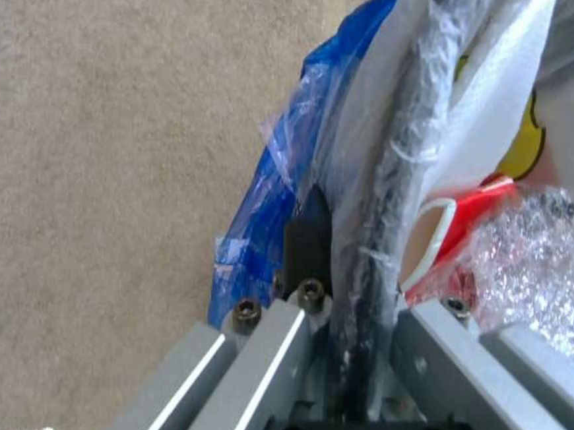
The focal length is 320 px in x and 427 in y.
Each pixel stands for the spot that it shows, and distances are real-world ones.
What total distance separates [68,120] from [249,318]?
1.150 ft

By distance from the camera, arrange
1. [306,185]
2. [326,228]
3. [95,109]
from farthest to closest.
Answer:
1. [95,109]
2. [306,185]
3. [326,228]

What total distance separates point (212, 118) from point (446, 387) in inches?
14.94

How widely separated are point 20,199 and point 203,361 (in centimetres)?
35.1

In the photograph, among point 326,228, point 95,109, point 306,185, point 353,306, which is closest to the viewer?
point 353,306

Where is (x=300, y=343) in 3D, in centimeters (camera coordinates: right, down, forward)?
(0.4, 2.5, 8.4)

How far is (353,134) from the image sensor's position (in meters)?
0.10

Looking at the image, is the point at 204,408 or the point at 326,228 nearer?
the point at 204,408

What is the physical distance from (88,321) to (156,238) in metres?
0.09

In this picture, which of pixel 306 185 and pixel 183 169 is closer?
pixel 306 185

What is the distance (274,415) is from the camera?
74mm

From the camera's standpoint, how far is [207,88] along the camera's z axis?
0.41m

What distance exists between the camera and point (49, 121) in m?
0.34

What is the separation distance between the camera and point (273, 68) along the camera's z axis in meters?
0.45

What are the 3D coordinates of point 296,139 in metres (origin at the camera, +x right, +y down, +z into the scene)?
(0.004, -0.025, 0.144)

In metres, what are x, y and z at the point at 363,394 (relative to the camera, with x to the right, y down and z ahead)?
(0.021, 0.037, 0.087)

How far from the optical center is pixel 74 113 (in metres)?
0.35

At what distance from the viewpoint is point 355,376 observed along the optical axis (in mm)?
86

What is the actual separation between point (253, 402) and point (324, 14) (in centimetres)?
50.9

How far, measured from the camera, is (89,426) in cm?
32.7

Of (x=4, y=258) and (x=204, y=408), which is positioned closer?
(x=204, y=408)

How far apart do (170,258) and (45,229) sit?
0.12 m

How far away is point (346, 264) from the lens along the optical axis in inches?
3.44
